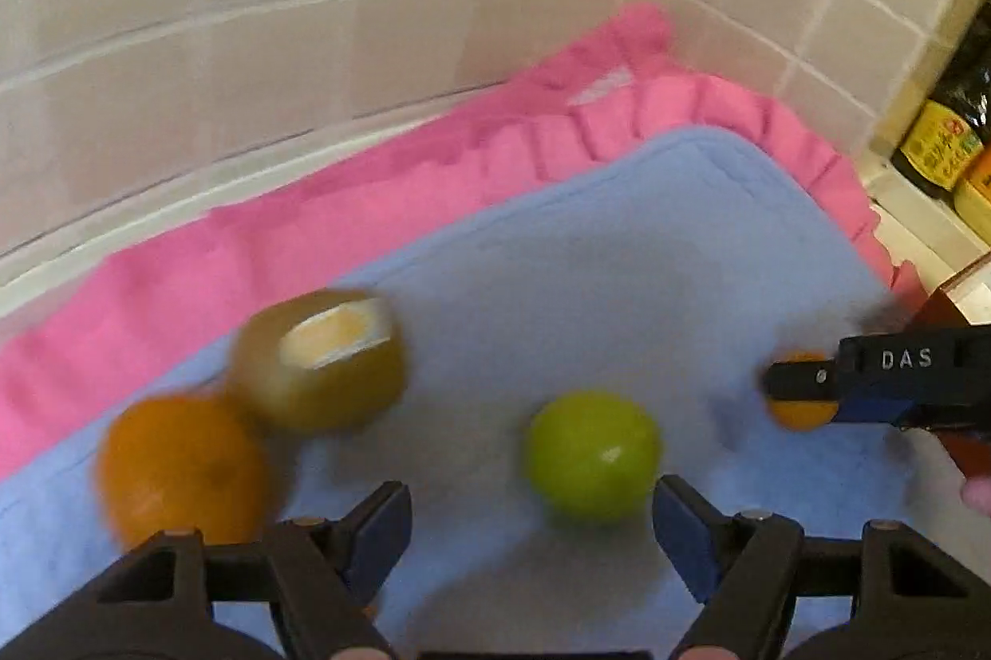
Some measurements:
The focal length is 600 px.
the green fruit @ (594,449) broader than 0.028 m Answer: Yes.
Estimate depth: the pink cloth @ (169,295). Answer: Approximately 0.215 m.
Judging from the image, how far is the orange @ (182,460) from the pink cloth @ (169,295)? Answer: Approximately 0.104 m.
